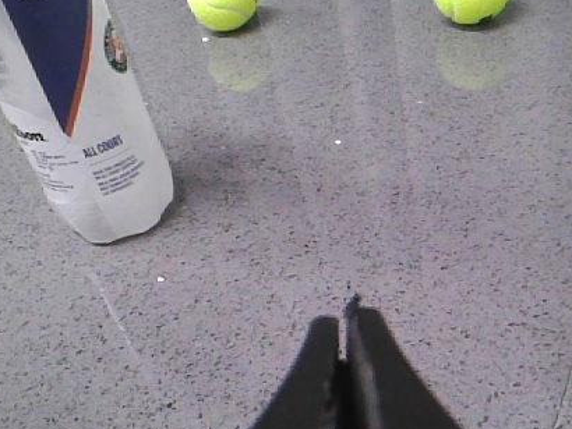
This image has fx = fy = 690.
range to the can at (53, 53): 35.2cm
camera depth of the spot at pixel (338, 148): 47.7cm
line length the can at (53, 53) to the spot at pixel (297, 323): 18.5cm
